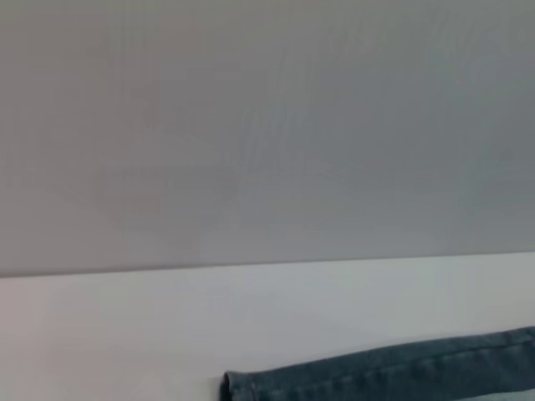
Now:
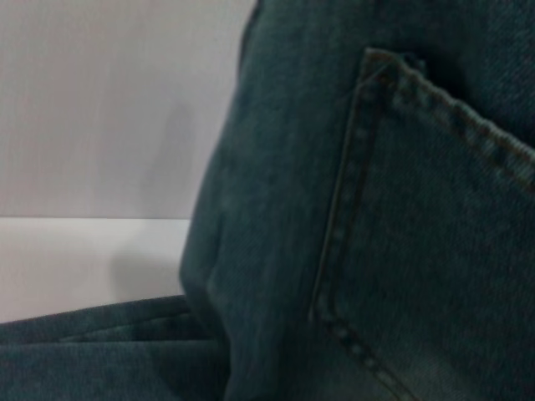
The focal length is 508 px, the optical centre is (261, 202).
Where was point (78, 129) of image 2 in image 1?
[372, 202]
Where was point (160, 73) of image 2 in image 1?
[438, 161]
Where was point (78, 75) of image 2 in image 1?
[380, 170]
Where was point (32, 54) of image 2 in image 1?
[353, 162]
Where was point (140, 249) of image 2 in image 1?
[410, 284]
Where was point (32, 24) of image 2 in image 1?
[357, 145]
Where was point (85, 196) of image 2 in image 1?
[367, 243]
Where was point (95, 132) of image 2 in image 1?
[383, 203]
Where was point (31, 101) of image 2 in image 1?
[345, 189]
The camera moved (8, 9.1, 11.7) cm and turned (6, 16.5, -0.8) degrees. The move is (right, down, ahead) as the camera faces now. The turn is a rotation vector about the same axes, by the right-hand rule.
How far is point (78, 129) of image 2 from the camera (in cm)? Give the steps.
Same point in image 1: (372, 202)
Lens distortion: small
Without the rotation = (372, 202) rotated by (-6, -16.5, 0.8) degrees = (224, 256)
Disparity in x = 224 - 78 = 146 px
Pixels from centre = 224 - 261 = -37 px
Depth = (focal length × move right - pixels from centre × move ahead) / disparity = (508 × 8 - (-37) × 11.7) / 146 = (4064 - (-432.9)) / 146 = 4496.9 / 146 = 30.8 cm
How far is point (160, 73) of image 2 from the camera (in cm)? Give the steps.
Same point in image 1: (438, 161)
Lens distortion: small
Without the rotation = (438, 161) rotated by (-6, -16.5, 0.8) degrees = (285, 217)
Disparity in y = 217 - 73 = 144 px
Pixels from centre = 217 - 202 = 15 px
Depth = (focal length × move down - pixels from centre × move ahead) / disparity = (508 × 9.1 - 15 × 11.7) / 144 = (4622.8 - 175.5) / 144 = 4447.3 / 144 = 30.9 cm
